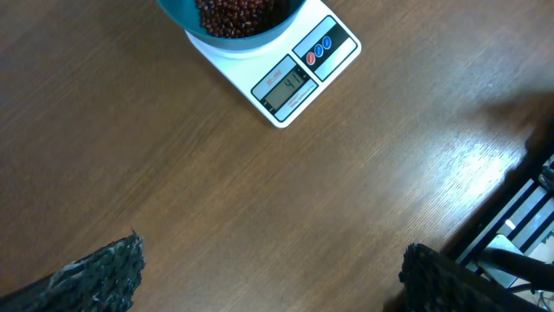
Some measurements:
### The scale at column 294, row 82: how far in front of the fingers, along the direction the hand points in cm? Roughly is fine.
That'd be 28 cm.

### For this frame, decide whether the end effector is aligned with the scale at column 294, row 82 to within 5 cm.
yes

